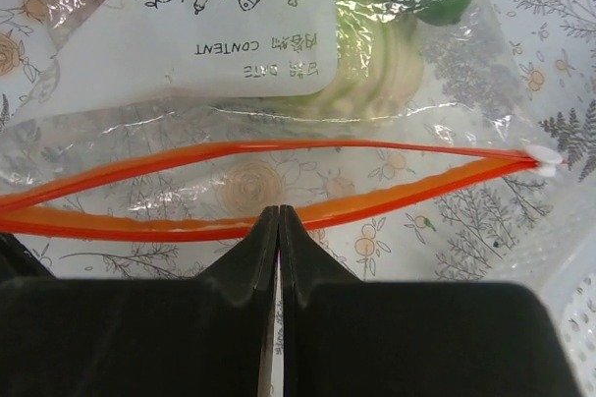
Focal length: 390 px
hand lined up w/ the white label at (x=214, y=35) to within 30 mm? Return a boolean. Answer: false
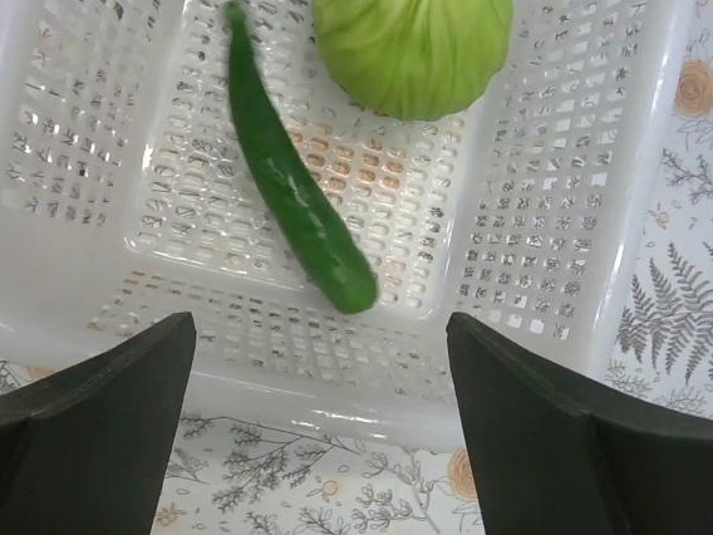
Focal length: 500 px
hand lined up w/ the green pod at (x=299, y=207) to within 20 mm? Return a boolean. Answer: false
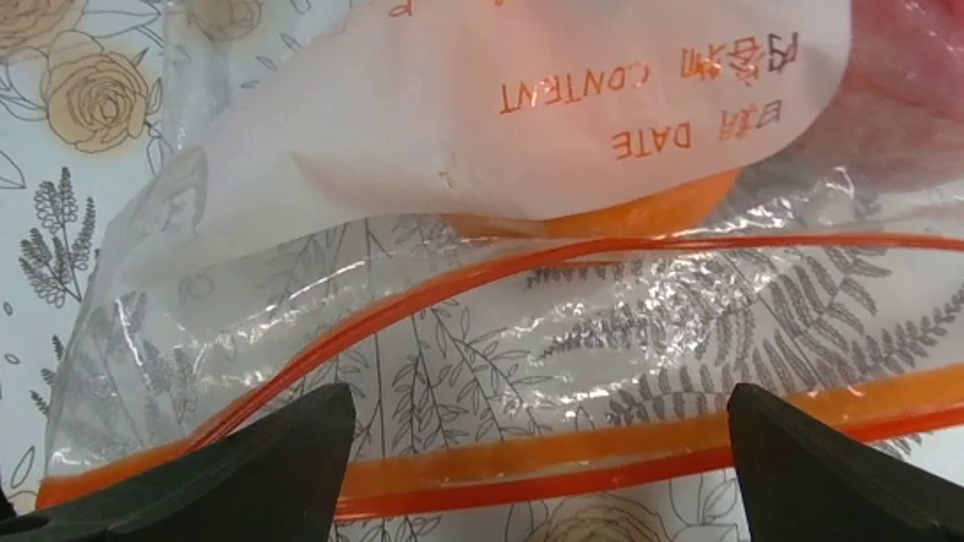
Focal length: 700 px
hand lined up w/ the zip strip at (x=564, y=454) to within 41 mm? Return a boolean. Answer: true
